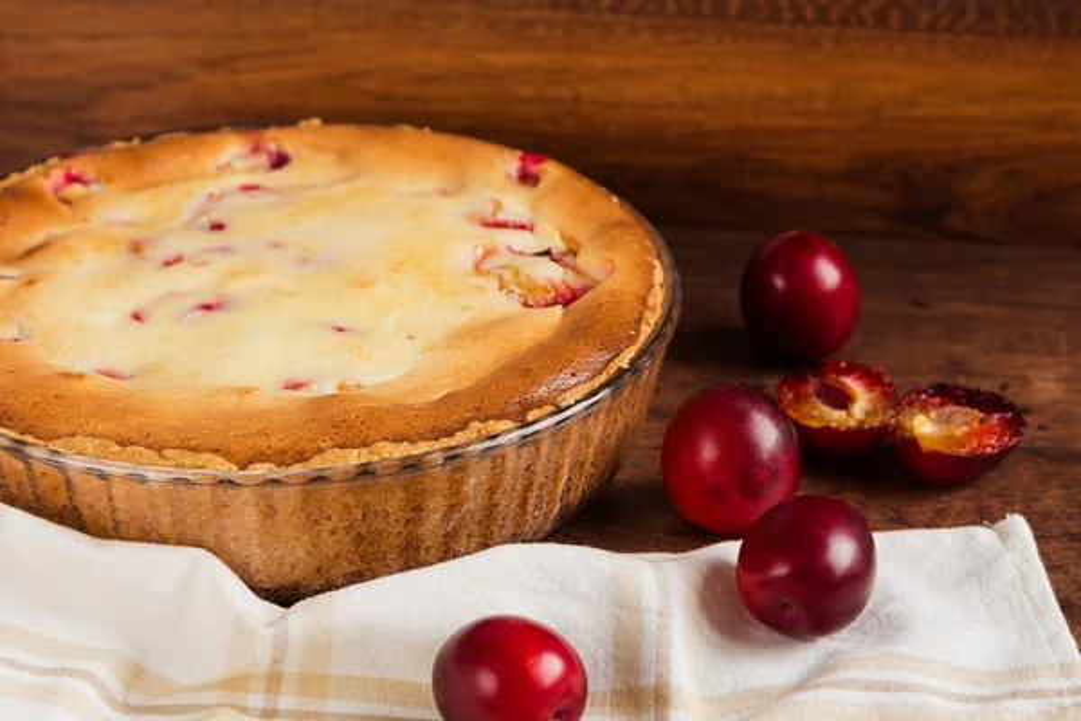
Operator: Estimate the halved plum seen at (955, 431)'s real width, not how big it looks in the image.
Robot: 4.6 centimeters.
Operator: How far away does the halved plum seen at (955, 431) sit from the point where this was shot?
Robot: 78.1 centimeters.
